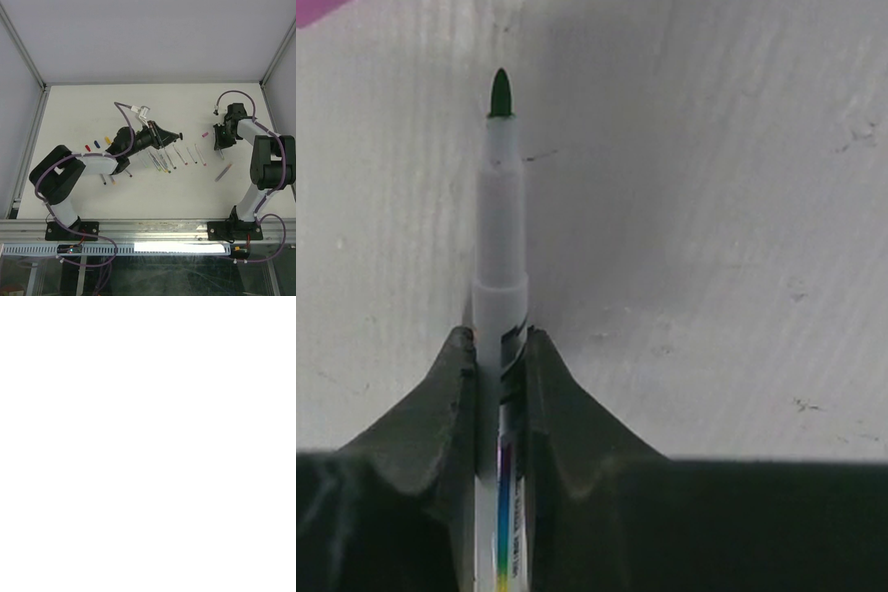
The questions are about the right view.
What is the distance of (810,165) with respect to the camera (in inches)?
5.07

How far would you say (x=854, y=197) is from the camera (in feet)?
0.434

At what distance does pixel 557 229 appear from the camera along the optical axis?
0.448 feet

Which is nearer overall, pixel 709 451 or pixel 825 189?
pixel 825 189

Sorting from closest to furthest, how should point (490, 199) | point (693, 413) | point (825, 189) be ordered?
1. point (490, 199)
2. point (825, 189)
3. point (693, 413)

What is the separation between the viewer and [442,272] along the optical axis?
0.467 ft

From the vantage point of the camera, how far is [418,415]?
90 mm

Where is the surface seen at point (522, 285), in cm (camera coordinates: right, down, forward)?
(-1.3, -0.2, 11.8)

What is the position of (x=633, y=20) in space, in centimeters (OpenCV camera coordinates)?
(0.7, -5.0, 11.5)

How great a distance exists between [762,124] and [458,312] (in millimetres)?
78

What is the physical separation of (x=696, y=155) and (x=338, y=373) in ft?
0.338

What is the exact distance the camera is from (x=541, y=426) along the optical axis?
3.49 inches

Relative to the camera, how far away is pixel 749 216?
0.442 feet

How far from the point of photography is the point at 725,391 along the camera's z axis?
6.23 inches

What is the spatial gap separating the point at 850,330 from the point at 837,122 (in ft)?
0.158

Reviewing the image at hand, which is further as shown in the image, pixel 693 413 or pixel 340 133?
pixel 693 413

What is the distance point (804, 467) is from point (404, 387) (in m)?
0.138

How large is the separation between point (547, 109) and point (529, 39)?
0.014 m

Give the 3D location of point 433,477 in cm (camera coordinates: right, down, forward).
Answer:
(-1.6, 1.8, 6.3)

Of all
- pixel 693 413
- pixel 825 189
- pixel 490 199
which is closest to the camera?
pixel 490 199

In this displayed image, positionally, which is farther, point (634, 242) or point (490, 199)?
point (634, 242)

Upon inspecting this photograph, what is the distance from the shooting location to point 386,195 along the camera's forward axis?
5.22 inches

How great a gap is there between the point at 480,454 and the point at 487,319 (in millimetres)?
30
